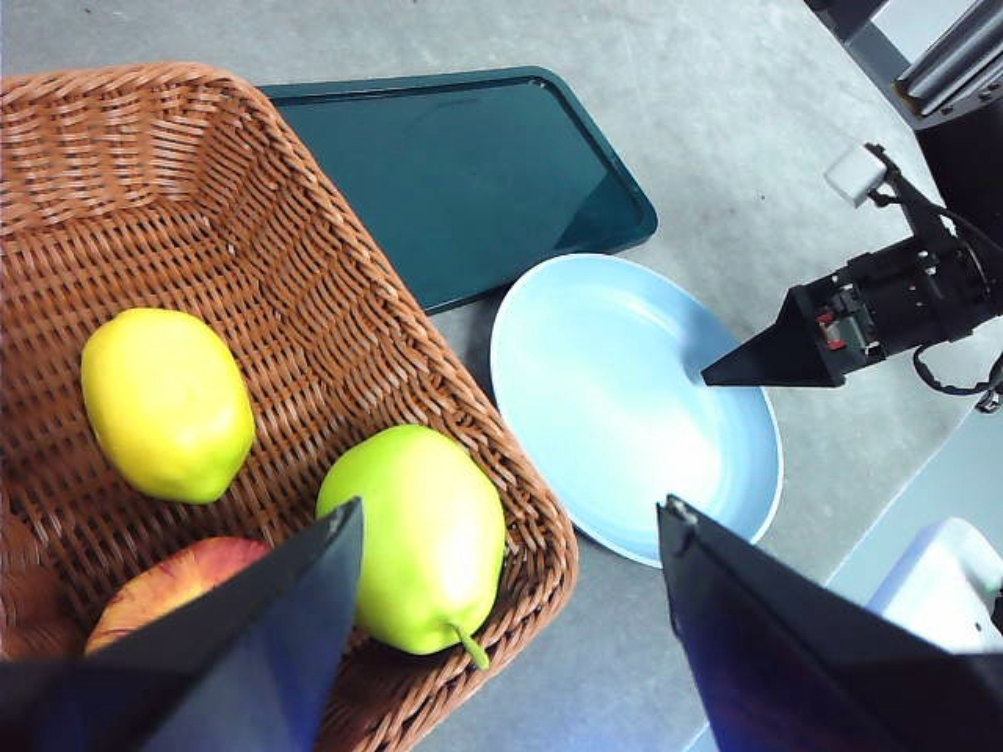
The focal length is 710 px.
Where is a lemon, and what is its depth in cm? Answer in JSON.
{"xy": [165, 390], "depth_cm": 25.0}
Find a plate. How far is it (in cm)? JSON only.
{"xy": [601, 345], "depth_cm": 45.0}
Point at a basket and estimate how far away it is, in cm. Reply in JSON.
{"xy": [162, 187], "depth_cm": 34.6}
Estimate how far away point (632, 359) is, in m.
0.457
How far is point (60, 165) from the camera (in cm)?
30.9
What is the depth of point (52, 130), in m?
0.299
